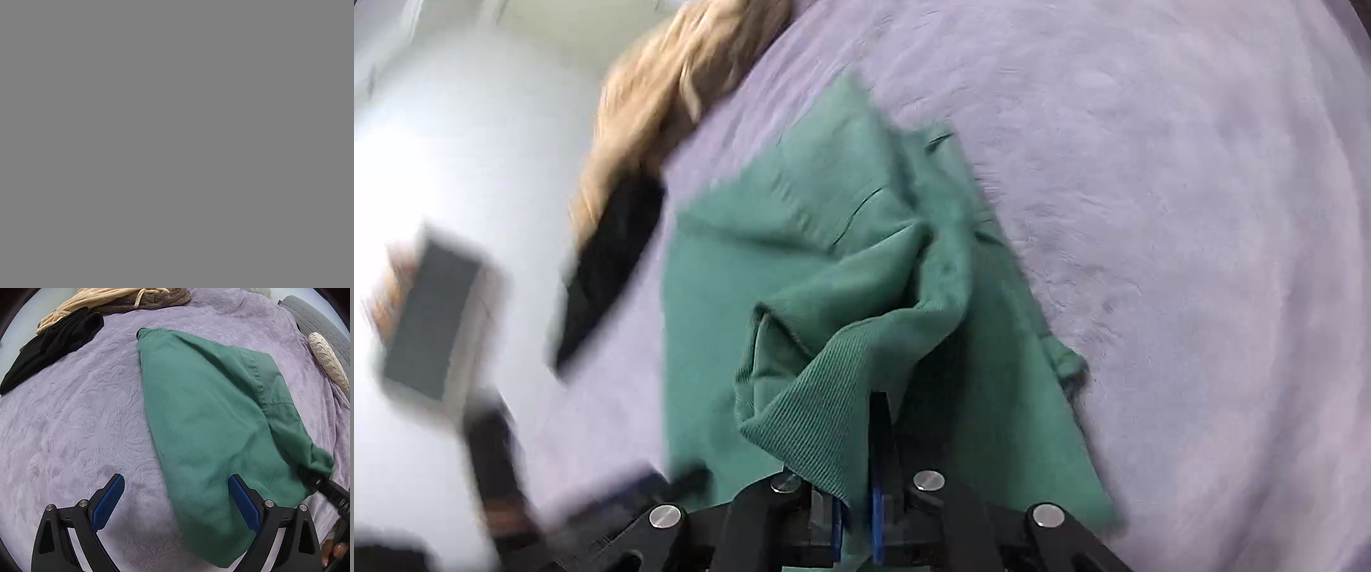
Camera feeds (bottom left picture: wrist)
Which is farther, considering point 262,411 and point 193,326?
point 193,326

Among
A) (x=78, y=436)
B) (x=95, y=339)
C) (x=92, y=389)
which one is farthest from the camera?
(x=95, y=339)

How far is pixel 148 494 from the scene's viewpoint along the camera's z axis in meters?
0.149

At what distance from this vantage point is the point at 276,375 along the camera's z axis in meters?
0.163

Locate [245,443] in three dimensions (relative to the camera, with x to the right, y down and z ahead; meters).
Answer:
(0.081, 0.007, 0.141)

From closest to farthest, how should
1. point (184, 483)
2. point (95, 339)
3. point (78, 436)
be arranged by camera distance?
point (184, 483) → point (78, 436) → point (95, 339)

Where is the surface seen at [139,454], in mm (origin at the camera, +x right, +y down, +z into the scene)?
(-45, 22, 165)

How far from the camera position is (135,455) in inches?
6.45

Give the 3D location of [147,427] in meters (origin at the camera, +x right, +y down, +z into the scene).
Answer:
(-0.039, -0.013, 0.179)

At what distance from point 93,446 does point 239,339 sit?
0.485 metres

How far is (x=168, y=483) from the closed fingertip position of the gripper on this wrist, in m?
0.023

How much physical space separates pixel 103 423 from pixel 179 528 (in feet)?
0.569

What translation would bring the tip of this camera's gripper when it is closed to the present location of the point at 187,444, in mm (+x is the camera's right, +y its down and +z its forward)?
(12, -27, 7)

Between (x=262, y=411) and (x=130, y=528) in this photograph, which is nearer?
(x=130, y=528)

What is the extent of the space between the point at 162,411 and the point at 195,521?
0.421 feet

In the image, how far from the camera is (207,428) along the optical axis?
143 mm

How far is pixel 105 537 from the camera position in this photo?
119 mm

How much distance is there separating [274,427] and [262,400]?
0.043m

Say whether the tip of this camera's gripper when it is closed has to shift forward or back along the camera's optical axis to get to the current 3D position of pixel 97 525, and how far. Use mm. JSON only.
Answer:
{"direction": "back", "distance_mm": 73}

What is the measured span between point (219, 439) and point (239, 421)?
0.129ft

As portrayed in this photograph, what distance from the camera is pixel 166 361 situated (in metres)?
0.165

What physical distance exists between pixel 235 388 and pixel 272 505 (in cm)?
15.7

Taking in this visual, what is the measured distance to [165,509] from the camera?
14.5cm

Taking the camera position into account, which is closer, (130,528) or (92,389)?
(130,528)

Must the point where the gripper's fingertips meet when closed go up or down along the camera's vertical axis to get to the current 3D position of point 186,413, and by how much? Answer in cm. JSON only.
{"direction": "up", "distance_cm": 6.0}

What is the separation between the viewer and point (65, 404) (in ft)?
0.561

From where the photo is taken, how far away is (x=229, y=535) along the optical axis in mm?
111
